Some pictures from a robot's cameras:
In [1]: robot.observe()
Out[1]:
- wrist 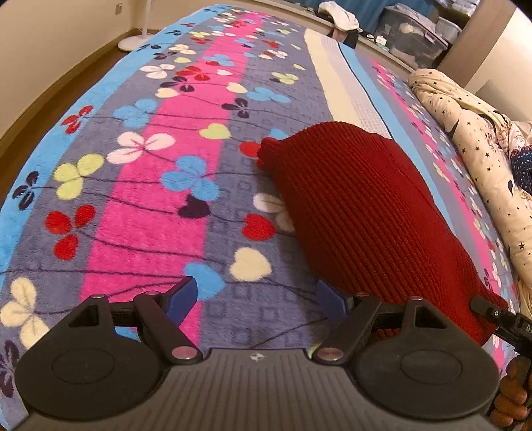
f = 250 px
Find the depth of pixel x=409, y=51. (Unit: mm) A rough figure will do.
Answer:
Close to 1504 mm.
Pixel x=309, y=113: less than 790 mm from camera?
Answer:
Yes.
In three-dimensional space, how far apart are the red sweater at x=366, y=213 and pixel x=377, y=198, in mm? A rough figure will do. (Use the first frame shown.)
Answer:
Roughly 19 mm.
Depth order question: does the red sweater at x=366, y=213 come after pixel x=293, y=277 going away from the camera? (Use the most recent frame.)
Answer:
No.
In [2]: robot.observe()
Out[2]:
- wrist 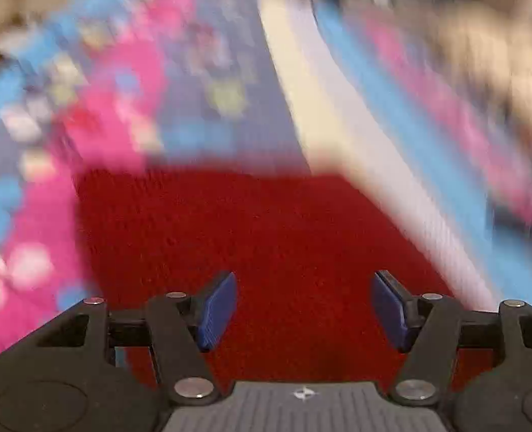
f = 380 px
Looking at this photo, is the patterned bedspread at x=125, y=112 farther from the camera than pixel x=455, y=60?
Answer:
No.
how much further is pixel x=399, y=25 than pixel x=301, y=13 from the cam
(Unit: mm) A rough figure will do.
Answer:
Around 734 mm deeper.
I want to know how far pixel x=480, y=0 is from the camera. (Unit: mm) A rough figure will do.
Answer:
I'd estimate 1777 mm.
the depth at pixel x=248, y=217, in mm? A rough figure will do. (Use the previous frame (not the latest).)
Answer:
Close to 268 mm.
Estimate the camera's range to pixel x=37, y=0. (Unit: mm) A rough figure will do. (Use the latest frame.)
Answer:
I'd say 1460 mm.
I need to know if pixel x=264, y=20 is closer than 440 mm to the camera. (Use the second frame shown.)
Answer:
No.
